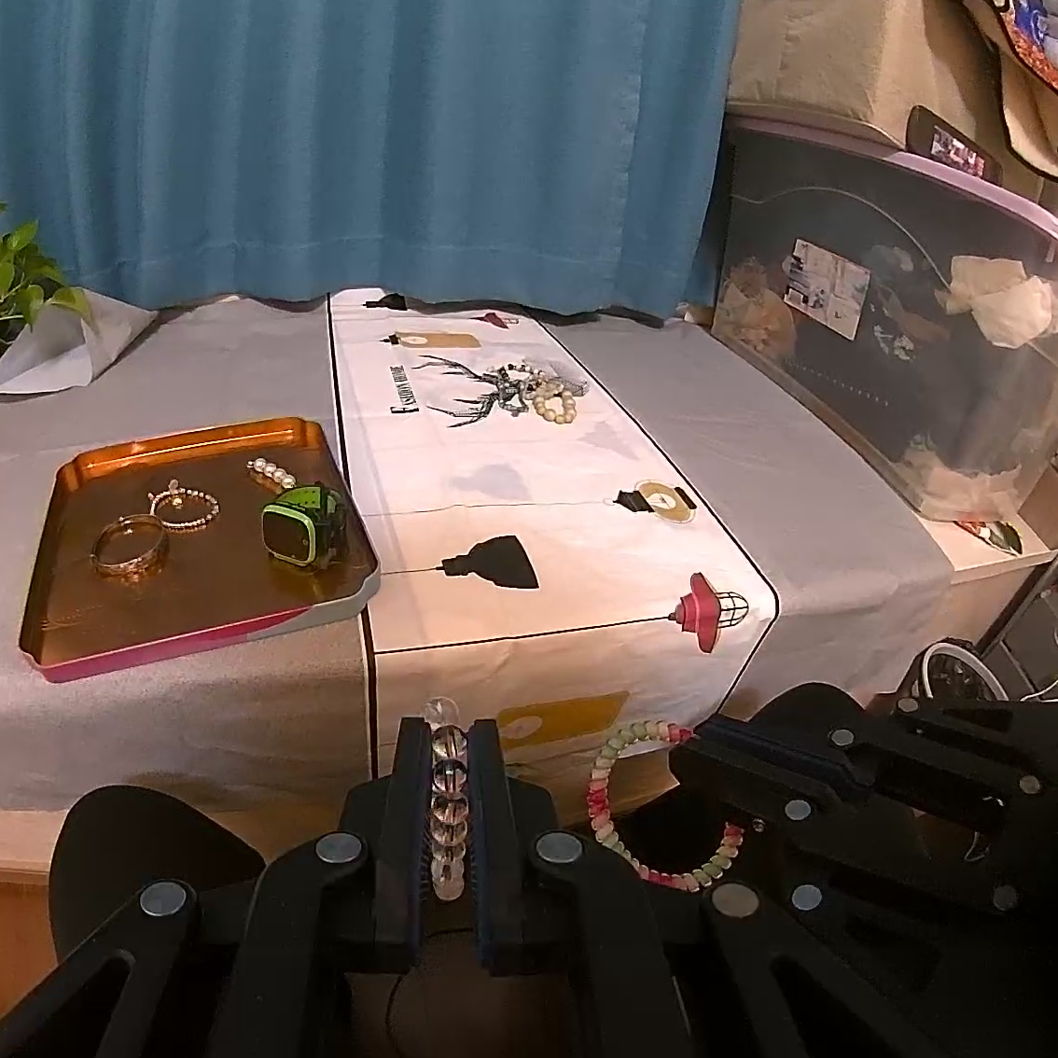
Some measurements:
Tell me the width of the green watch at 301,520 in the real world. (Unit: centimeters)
Close to 5.8 cm.
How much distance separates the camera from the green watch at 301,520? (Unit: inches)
It's 14.4 in away.
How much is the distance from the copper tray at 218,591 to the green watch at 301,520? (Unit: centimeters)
Straight line: 7.6 cm.
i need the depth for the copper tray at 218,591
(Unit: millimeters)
That's 367 mm.
